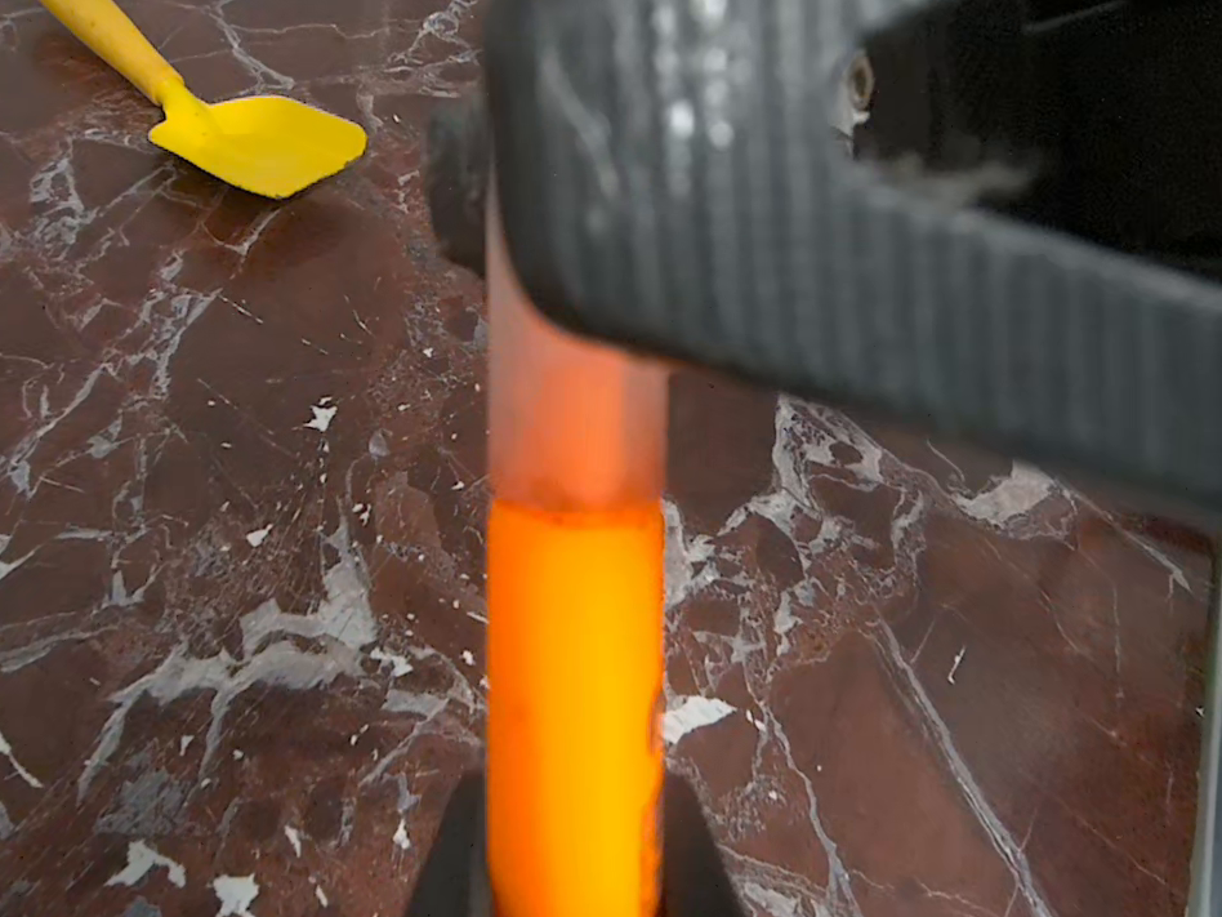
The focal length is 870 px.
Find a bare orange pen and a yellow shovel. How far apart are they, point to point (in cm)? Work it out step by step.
Bare orange pen: pixel (572, 730), depth ≈ 6.7 cm
Yellow shovel: pixel (271, 145), depth ≈ 39.4 cm
Difference across the image ≈ 17.7 cm
Depth difference = 39.4 − 6.7 = 32.7 cm
Total distance = √(difference across the image² + depth difference²) = √(17.7² + 32.7²) = 37.2 cm
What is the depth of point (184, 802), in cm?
21.9
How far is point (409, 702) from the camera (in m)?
0.251
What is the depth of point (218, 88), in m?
0.433
